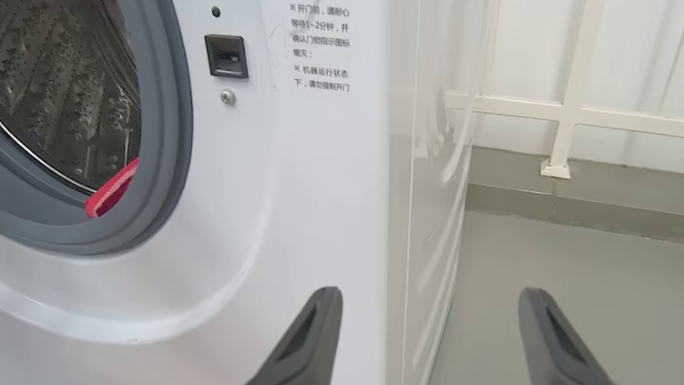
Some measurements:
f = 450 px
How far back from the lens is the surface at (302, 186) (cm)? Approximately 27.2 centimeters.
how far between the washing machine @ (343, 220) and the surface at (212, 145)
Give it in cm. Estimated: 10.0 centimeters.
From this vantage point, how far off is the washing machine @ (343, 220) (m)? Somewhere near 0.272 meters.
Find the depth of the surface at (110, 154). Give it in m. Approximately 0.690 meters.
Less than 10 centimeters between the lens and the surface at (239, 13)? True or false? False.
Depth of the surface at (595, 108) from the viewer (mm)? Maybe 1051 millimeters.
